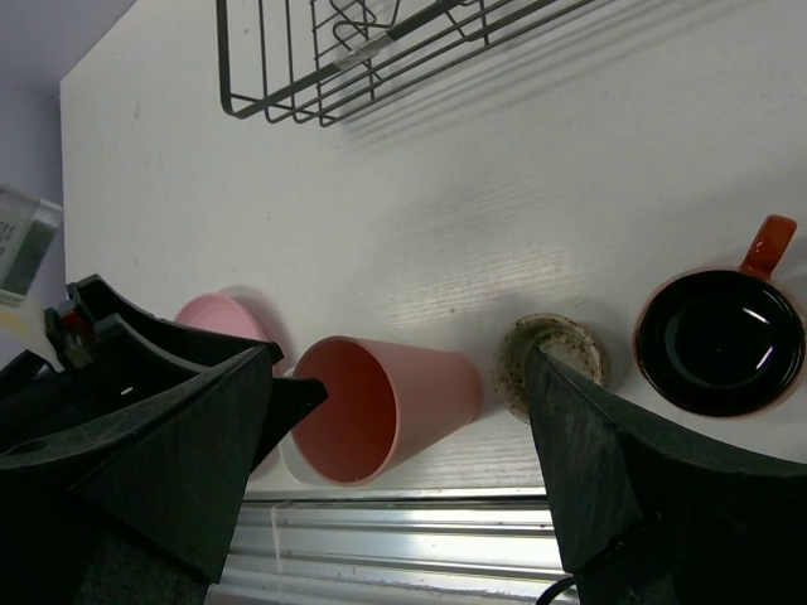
In a mirrored copy of this image, which would be further left, the salmon-pink tumbler near column 399, row 397 or the speckled cup near column 559, row 337? the speckled cup
Suppose another picture is butted against this photo's left edge. Is the speckled cup near column 559, row 337 nearer that shared border than the opposite edge? no
